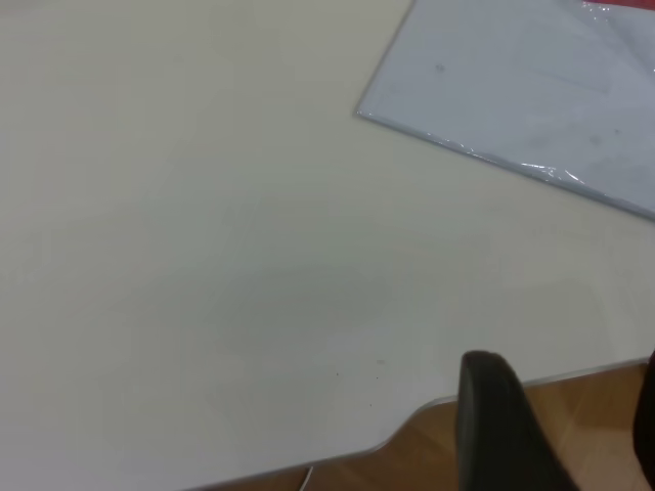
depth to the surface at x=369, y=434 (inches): 17.0
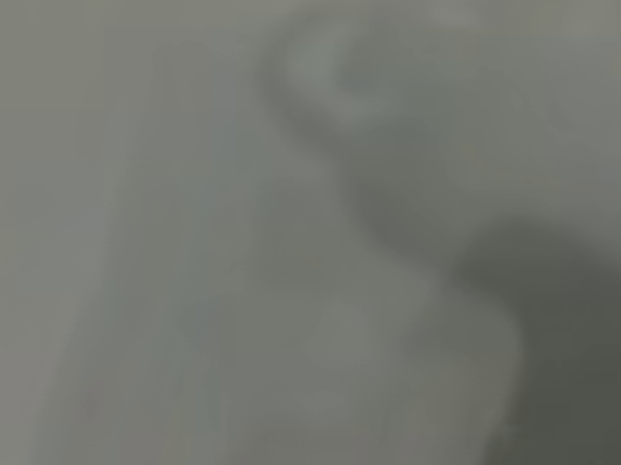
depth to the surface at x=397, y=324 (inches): 11.5
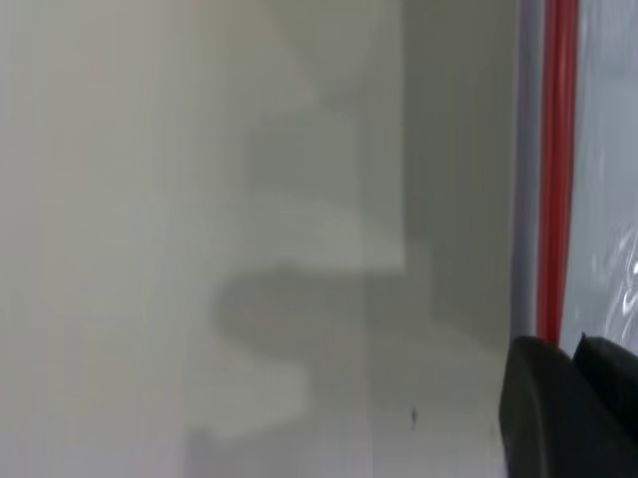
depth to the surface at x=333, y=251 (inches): 8.5
